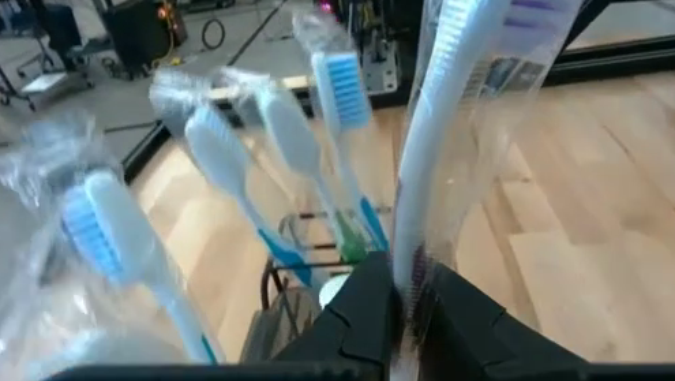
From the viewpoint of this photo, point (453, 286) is 8.5 cm away.
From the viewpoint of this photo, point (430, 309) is 8.3 cm away.
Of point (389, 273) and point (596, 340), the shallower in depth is point (389, 273).
